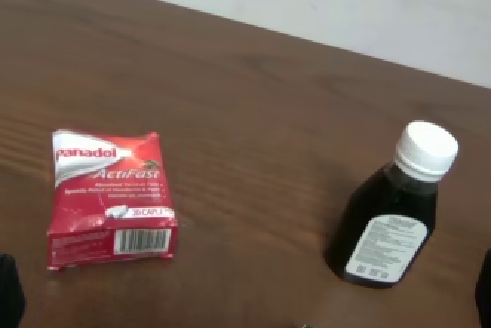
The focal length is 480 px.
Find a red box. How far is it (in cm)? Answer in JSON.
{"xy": [113, 224], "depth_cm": 26.5}
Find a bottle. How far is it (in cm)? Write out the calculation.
Location: (387, 223)
Edges: (361, 187), (434, 224)
Apparent size = sqrt((434 - 361)^2 + (224 - 187)^2) = 82 px
Actual size ≈ 4.5 cm
Distance from the camera = focal length * actual size / apparent size = 480 * 4.5 / 82 = 26.3 cm
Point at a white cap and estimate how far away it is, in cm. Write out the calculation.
Location: (427, 147)
Edges: (399, 138), (451, 164)
Apparent size = sqrt((451 - 399)^2 + (164 - 138)^2) = 58 px
Actual size ≈ 3.0 cm
Distance from the camera = focal length * actual size / apparent size = 480 * 3.0 / 58 = 24.8 cm
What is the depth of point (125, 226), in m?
0.267
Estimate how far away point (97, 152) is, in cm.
30.4
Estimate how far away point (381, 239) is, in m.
0.283
